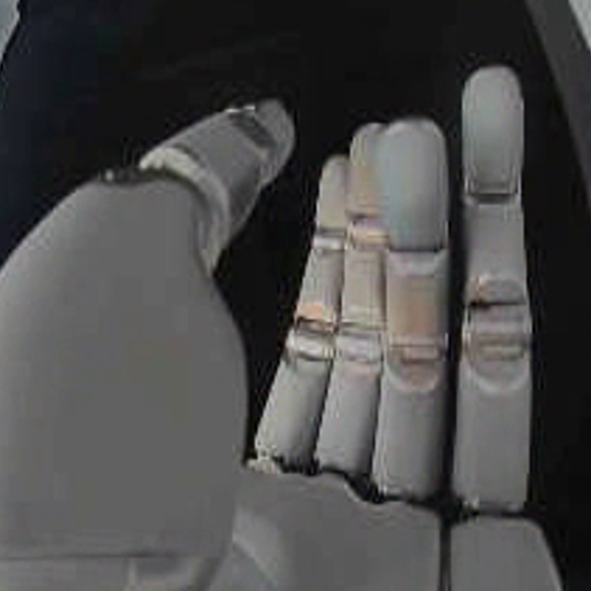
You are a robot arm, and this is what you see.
From the look of it, the point at 68,82 is 896 mm from the camera.
From the lens, the point at 4,26 is about 1114 mm away.
A string stretched from the point at 4,26 to the point at 68,82 would measure 732 mm.
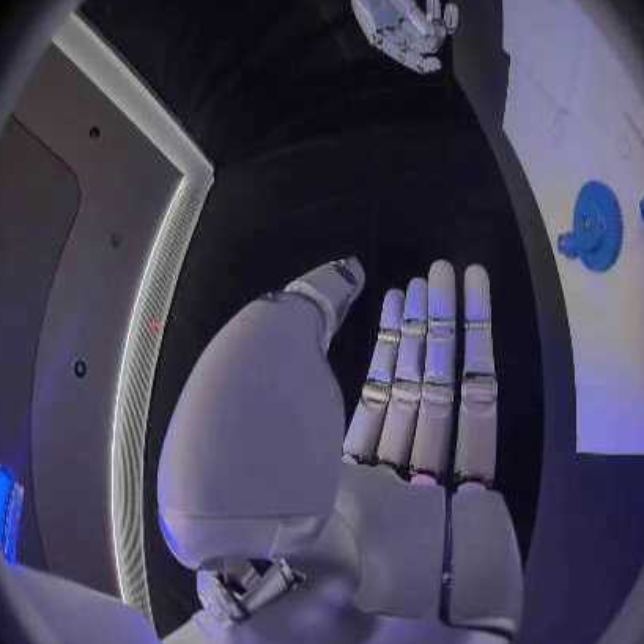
From the look of it, the point at 166,159 is 1156 mm from the camera.
From the lens, the point at 216,178 is about 1484 mm away.
A string stretched from the point at 151,235 to the point at 164,229 would measure 97 mm.
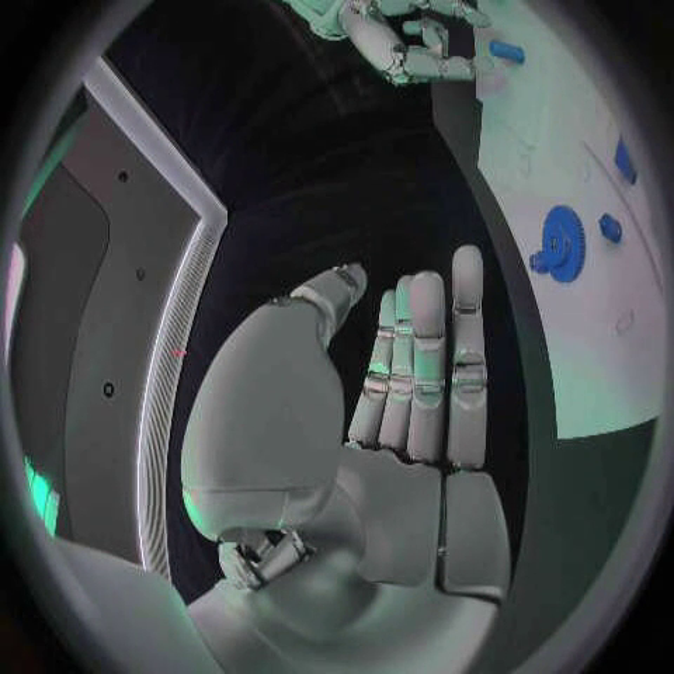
From the look of it, the point at 205,311 is 1122 mm from the camera.
From the lens, the point at 208,200 is about 1256 mm away.
A string stretched from the point at 339,183 to the point at 330,188 would measure 51 mm.
